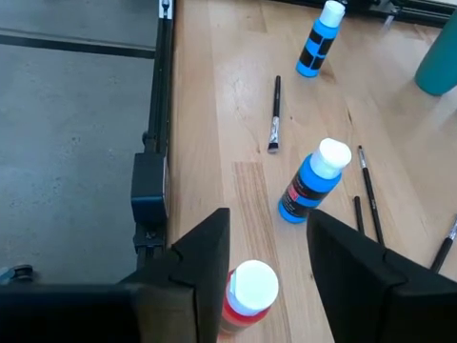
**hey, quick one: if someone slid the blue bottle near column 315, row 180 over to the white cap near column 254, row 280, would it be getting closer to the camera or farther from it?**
Closer

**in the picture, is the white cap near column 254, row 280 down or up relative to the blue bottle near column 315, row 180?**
Down

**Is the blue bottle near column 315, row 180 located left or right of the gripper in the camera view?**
Right

